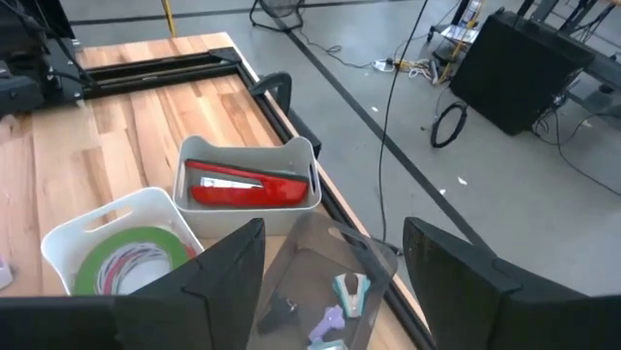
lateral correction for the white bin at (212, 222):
left
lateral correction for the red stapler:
left
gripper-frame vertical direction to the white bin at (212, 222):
down
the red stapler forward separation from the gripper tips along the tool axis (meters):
0.339
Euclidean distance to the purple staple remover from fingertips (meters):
0.307
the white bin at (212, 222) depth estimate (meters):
0.416
